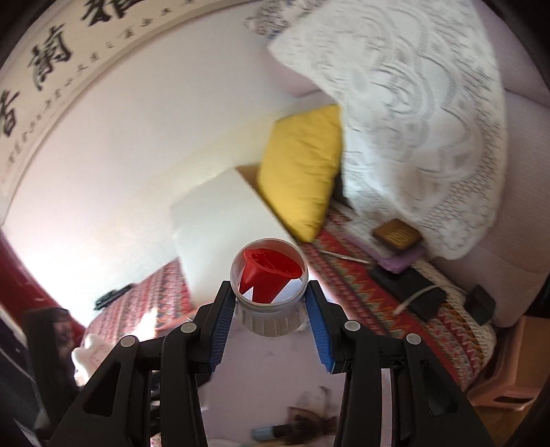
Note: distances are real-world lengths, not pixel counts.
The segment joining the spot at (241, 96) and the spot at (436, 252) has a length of 32 inches.
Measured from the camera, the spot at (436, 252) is 13 inches away.
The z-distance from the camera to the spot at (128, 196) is 28 inches.
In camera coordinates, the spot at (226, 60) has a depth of 23 inches.
